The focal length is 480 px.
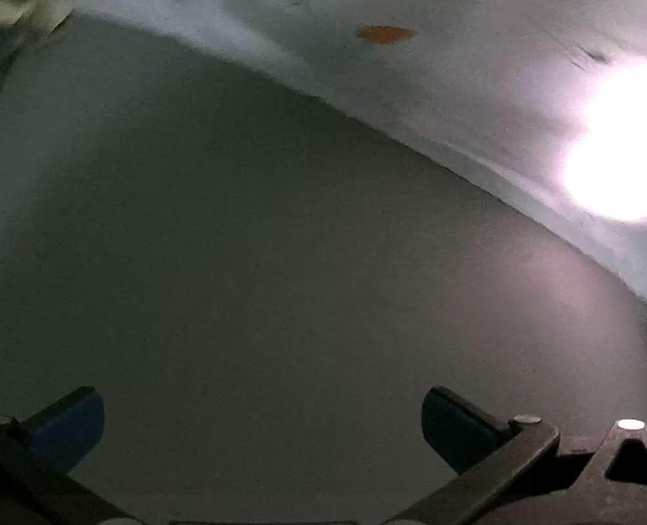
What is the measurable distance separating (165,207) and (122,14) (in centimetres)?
41.5

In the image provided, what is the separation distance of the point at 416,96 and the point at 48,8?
54.2 centimetres

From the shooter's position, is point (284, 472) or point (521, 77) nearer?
point (284, 472)

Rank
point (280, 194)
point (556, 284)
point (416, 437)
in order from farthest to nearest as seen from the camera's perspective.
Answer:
point (556, 284)
point (280, 194)
point (416, 437)

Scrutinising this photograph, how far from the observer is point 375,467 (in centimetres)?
37.7

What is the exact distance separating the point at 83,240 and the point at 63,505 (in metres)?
0.382

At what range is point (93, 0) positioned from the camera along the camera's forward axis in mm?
626

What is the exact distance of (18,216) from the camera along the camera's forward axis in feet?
1.244

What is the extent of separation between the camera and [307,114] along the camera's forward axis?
636 mm

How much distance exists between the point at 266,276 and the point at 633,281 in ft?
2.304

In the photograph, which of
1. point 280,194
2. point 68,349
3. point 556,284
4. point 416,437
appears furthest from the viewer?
point 556,284

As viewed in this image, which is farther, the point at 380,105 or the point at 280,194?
the point at 380,105

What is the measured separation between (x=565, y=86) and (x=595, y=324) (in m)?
0.338

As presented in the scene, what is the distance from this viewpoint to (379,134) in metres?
0.672

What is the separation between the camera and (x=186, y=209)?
46.0 cm

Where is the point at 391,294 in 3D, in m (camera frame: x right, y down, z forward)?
(0.070, 0.033, 0.498)

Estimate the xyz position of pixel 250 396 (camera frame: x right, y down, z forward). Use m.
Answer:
(-0.057, 0.107, 0.373)

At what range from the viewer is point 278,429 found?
14.41 inches

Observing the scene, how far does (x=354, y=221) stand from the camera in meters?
0.541

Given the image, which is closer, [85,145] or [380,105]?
[85,145]

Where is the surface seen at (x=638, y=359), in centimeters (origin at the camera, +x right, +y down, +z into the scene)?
(50.1, 14.6, 63.1)

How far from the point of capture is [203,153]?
0.515 meters

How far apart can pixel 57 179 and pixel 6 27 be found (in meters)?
0.230
